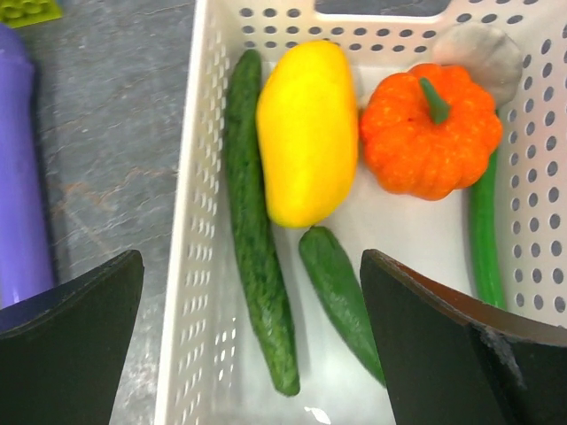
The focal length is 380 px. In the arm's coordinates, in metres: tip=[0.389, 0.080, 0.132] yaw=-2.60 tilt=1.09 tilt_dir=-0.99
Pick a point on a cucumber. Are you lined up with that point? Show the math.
Cucumber: pixel (260, 274)
Where the gripper would land if lowered straight down: (261, 269)
Offset right in the picture ~ -0.001 m
Offset up in the picture ~ -0.003 m
Picture right, in the arm's axes = (cos(yaw), sin(yaw)) = (cos(-2.60), sin(-2.60)) = (-0.857, -0.516)
Picture up, in the arm's axes = (-sin(yaw), cos(yaw)) = (0.516, -0.857)
Move = offset right * picture right + offset up * picture up = -0.001 * (-0.857, -0.516) + (-0.003) * (0.516, -0.857) = (-0.001, 0.003) m
Target = tip + move = (0.389, 0.080) + (-0.001, 0.003) = (0.388, 0.083) m
Length of the move = sqrt((-0.001)**2 + 0.003**2) = 0.003 m
Lined up (within 0.02 m)? 0.003 < 0.02, so yes
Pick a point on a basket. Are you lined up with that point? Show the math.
Basket: pixel (555, 199)
Where the gripper would land if lowered straight down: (261, 269)
Offset right in the picture ~ 0.162 m
Offset up in the picture ~ 0.036 m
Picture right, in the arm's axes = (cos(yaw), sin(yaw)) = (cos(-2.60), sin(-2.60)) = (-0.857, -0.516)
Picture up, in the arm's axes = (-sin(yaw), cos(yaw)) = (0.516, -0.857)
Move = offset right * picture right + offset up * picture up = 0.162 * (-0.857, -0.516) + 0.036 * (0.516, -0.857) = (-0.120, -0.114) m
Target = tip + move = (0.389, 0.080) + (-0.120, -0.114) = (0.269, -0.034) m
Length of the move = sqrt((-0.120)**2 + (-0.114)**2) = 0.166 m
Lined up (within 0.02 m)? 0.166 >= 0.02, so no
